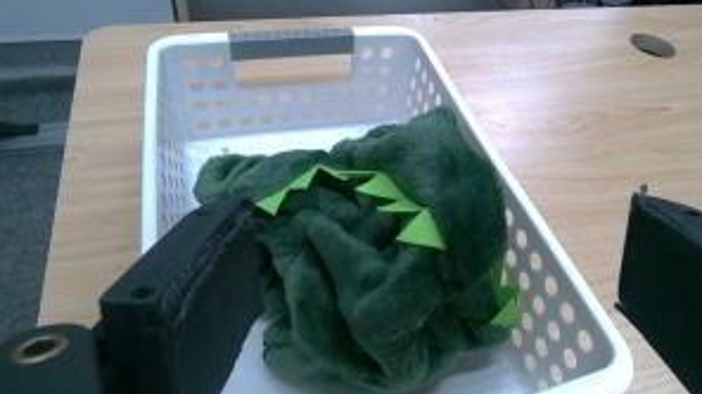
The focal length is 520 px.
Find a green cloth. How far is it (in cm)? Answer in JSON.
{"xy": [380, 304], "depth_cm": 19.0}
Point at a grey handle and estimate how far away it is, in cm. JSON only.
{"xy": [254, 46], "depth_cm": 32.1}
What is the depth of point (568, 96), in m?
0.455
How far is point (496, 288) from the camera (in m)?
0.261
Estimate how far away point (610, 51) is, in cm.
52.3
